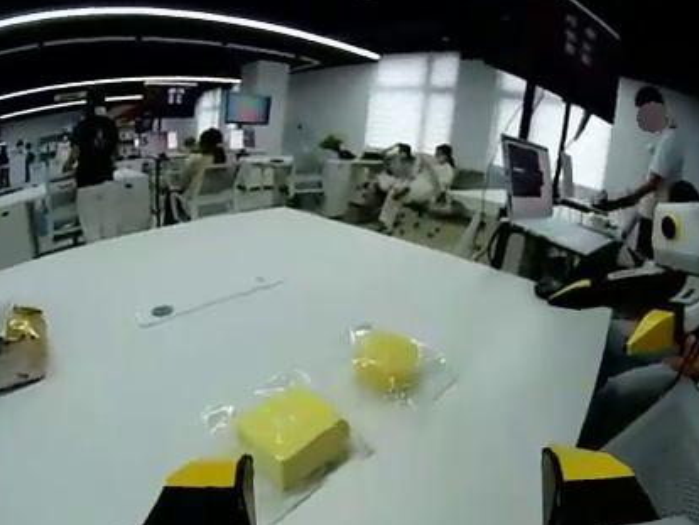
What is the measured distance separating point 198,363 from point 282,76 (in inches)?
288.39

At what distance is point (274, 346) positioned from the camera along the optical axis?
1.570 ft

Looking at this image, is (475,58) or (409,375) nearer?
(409,375)

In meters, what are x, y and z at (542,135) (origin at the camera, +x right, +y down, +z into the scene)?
(2.561, -1.793, 4.154)

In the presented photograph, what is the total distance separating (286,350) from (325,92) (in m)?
6.768

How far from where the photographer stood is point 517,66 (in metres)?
0.739

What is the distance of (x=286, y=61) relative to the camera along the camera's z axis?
6383 millimetres

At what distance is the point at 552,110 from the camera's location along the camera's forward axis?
399.2cm

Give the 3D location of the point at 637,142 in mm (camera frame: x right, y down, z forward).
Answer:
(3534, -1633, 3246)

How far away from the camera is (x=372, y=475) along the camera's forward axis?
0.930 feet

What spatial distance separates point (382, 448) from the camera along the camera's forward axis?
316 mm

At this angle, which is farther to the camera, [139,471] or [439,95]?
[439,95]

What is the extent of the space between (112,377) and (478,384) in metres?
0.479

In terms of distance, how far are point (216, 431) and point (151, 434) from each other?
2.98 inches

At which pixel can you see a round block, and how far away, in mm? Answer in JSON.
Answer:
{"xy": [385, 360], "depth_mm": 401}

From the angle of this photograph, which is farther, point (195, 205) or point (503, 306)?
point (195, 205)

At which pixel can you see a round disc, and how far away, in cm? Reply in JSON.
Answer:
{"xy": [162, 311], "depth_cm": 54.8}

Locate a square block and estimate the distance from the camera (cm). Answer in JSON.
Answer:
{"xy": [289, 434], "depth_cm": 28.1}

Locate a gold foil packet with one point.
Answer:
[17, 350]

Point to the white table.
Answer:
(56,394)

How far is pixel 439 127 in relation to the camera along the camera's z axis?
5099 mm

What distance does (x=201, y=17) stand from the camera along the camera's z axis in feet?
11.005
